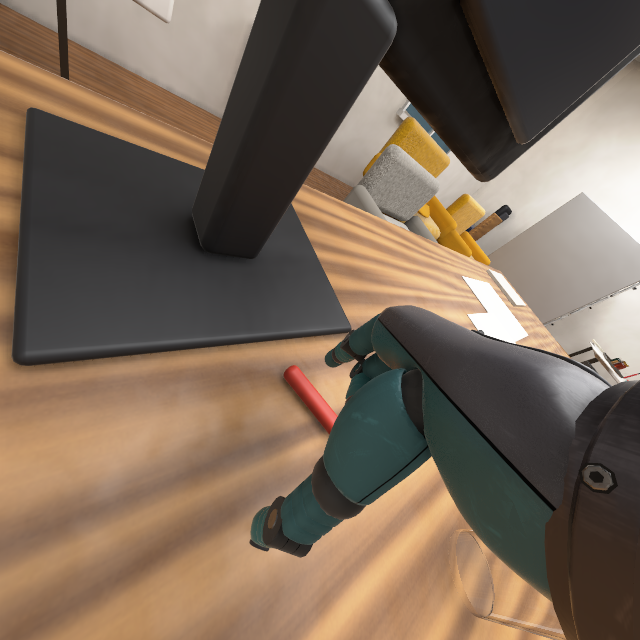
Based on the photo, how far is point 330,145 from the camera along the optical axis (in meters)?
2.667

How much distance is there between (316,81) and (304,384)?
0.215 m

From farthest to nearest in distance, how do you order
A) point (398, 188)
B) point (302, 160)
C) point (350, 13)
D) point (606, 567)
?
point (398, 188), point (302, 160), point (350, 13), point (606, 567)

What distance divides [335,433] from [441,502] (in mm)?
269

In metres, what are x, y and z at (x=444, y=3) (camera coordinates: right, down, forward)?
(0.074, -0.188, 0.150)

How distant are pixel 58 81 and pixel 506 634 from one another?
2.279 ft

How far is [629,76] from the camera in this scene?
10.463 feet

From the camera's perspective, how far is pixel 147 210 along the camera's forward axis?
22.8 centimetres

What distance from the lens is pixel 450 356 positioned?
7.1cm

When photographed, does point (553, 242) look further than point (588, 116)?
No

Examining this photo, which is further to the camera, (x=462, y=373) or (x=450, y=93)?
(x=450, y=93)

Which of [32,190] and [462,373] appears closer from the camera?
[462,373]

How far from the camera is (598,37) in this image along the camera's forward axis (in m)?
0.191

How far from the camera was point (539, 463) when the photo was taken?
1.73 inches

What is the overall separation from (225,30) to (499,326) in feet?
8.019

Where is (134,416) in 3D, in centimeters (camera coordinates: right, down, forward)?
(-11.4, 5.9, 15.6)

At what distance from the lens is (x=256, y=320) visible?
0.236 metres

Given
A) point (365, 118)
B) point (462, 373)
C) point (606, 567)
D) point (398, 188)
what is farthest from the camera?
point (365, 118)

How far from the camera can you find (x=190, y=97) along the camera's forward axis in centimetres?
190.7

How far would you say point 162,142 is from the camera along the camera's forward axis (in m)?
0.310

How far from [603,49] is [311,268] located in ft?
1.018

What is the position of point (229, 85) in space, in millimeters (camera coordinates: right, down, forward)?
(-691, -1790, 1933)

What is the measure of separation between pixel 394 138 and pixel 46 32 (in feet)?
7.410
